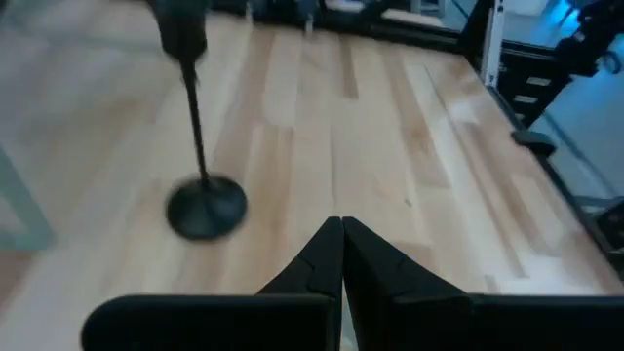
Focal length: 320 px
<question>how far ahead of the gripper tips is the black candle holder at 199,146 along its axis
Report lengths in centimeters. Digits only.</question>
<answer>12.7</answer>
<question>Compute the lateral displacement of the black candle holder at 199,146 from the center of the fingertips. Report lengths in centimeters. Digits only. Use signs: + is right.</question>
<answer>-9.4</answer>
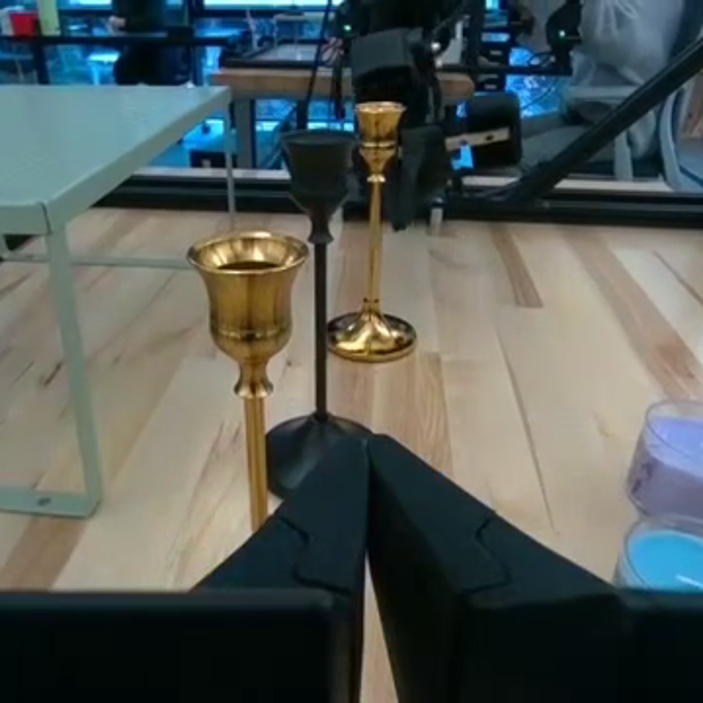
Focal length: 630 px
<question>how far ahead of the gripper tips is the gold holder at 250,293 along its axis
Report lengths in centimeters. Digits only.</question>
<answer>7.0</answer>
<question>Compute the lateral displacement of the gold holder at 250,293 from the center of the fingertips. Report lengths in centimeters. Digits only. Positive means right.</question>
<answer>-2.6</answer>
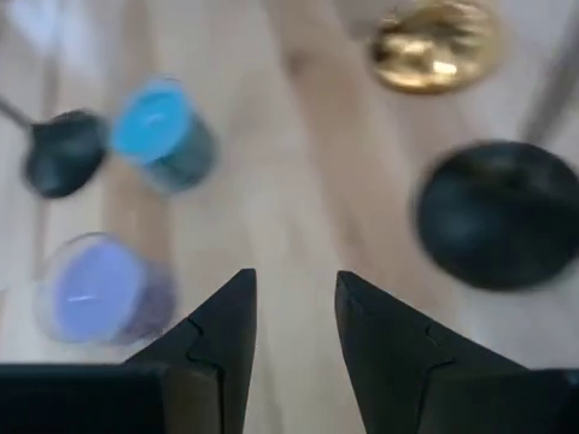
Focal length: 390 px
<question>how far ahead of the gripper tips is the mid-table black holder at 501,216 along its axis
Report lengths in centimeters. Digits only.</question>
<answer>4.9</answer>
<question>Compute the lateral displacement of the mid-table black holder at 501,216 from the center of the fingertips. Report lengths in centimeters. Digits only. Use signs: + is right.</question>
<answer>+8.4</answer>
